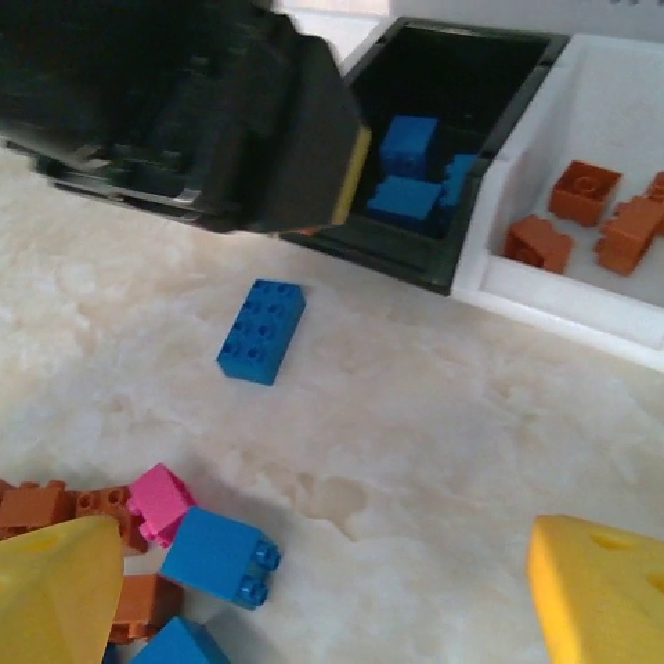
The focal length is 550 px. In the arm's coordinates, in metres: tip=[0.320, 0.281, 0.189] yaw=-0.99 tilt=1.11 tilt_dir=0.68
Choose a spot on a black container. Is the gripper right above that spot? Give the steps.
Black container: at (495, 139)
Where the gripper would land: (406, 663)
Offset right in the image ~ 0.079 m
Offset up in the image ~ 0.235 m
Image right, in the arm's axes = (cos(yaw), sin(yaw)) = (cos(-0.99), sin(-0.99)) = (0.549, -0.836)
Image up, in the arm's axes = (-sin(yaw), cos(yaw)) = (0.836, 0.549)
Move = offset right * image right + offset up * image up = 0.079 * (0.549, -0.836) + 0.235 * (0.836, 0.549) = (0.240, 0.063) m
New position = tip + move = (0.320, 0.281) + (0.240, 0.063) = (0.560, 0.344) m
Length of the move = sqrt(0.240**2 + 0.063**2) = 0.248 m
Lined up (within 0.02 m)? 0.248 >= 0.02, so no
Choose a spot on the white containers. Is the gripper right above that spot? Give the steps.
White containers: at (572, 316)
Where the gripper would land: (406, 663)
Offset right in the image ~ 0.101 m
Offset up in the image ~ 0.144 m
Image right, in the arm's axes = (cos(yaw), sin(yaw)) = (cos(-0.99), sin(-0.99)) = (0.549, -0.836)
Image up, in the arm's axes = (-sin(yaw), cos(yaw)) = (0.836, 0.549)
Move = offset right * image right + offset up * image up = 0.101 * (0.549, -0.836) + 0.144 * (0.836, 0.549) = (0.176, -0.005) m
New position = tip + move = (0.320, 0.281) + (0.176, -0.005) = (0.496, 0.276) m
Length of the move = sqrt(0.176**2 + (-0.005)**2) = 0.176 m
Lined up (within 0.02 m)? 0.176 >= 0.02, so no
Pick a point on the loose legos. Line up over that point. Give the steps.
Loose legos: at (219, 554)
Where the gripper would land: (406, 663)
Offset right in the image ~ -0.077 m
Offset up in the image ~ 0.041 m
Image right, in the arm's axes = (cos(yaw), sin(yaw)) = (cos(-0.99), sin(-0.99)) = (0.549, -0.836)
Image up, in the arm's axes = (-sin(yaw), cos(yaw)) = (0.836, 0.549)
Move = offset right * image right + offset up * image up = -0.077 * (0.549, -0.836) + 0.041 * (0.836, 0.549) = (-0.008, 0.087) m
New position = tip + move = (0.320, 0.281) + (-0.008, 0.087) = (0.312, 0.368) m
Length of the move = sqrt((-0.008)**2 + 0.087**2) = 0.087 m
Lined up before the move (within 0.02 m)? 0.087 >= 0.02, so no
